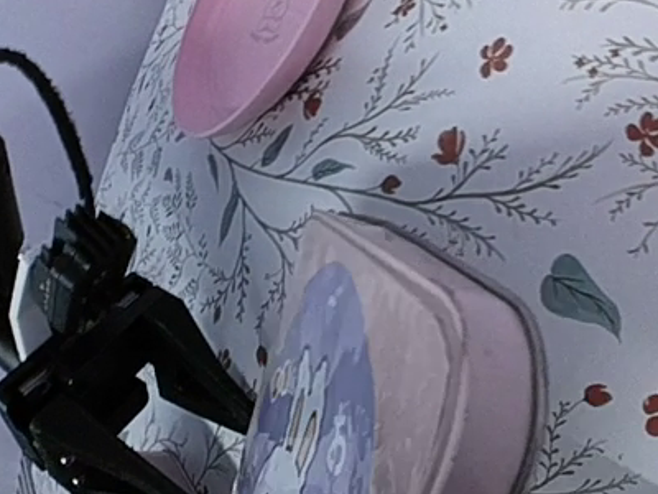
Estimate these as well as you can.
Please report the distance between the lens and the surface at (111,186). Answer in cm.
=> 57.0 cm.
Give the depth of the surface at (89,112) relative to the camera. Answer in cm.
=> 65.2 cm.
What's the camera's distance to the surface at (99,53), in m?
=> 0.636 m from the camera.
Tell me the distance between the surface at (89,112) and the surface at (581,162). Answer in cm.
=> About 63.5 cm, straight-line.
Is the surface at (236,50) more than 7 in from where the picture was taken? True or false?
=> true
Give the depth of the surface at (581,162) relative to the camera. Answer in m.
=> Roughly 0.165 m.
